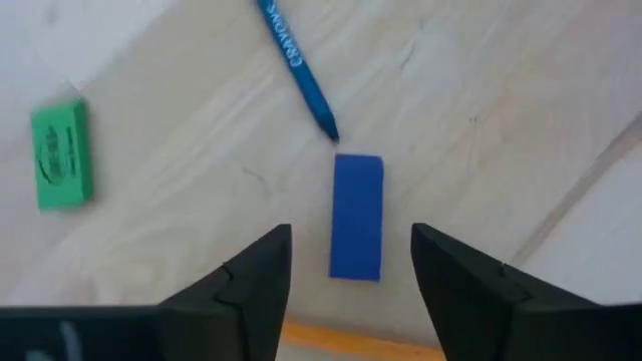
**Question:** Determine how far the end effector tips are from the small green rectangular eraser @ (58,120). Roughly is fine. Tell me briefly.
**Answer:** approx 13 cm

**Question:** What is the lateral distance, with direction, from the gripper tips to the blue crayon @ (299,69)? Roughly is fine. Tell me briefly.
**Answer:** For the blue crayon @ (299,69): 2 cm to the left.

**Question:** How far forward along the tool axis does the blue crayon @ (299,69) sit relative to the gripper's fingertips? Roughly is fine. Answer in a sentence.
**Answer:** The blue crayon @ (299,69) is 5 cm ahead.

**Question:** What vertical offset, in the gripper frame, lies between the blue crayon @ (299,69) and the gripper's approach axis? Roughly is fine. Answer in a sentence.
**Answer:** That's 5 cm up, gripper frame.

